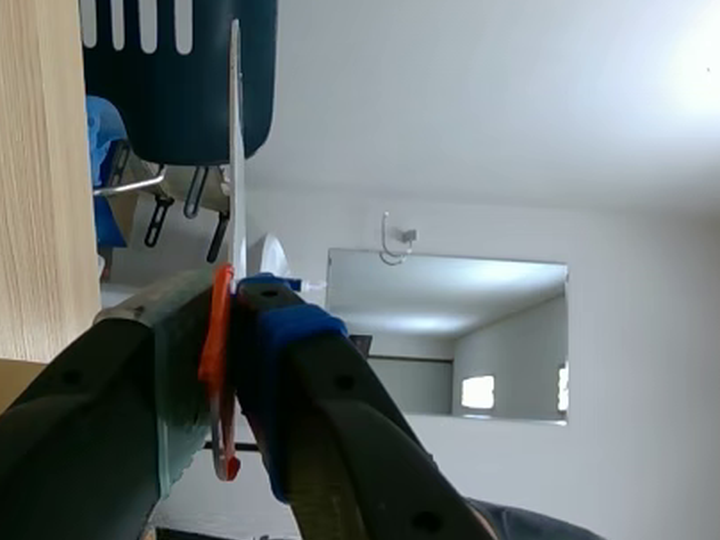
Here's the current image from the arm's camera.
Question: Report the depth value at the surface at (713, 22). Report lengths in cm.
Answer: 160.7cm

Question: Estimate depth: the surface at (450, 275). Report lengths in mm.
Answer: 2741mm

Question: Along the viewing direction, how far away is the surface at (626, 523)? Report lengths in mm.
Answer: 2609mm

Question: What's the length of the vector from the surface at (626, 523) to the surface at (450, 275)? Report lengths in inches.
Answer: 43.5in

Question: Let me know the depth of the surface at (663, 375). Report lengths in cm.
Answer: 268.1cm

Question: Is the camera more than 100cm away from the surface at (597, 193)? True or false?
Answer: True

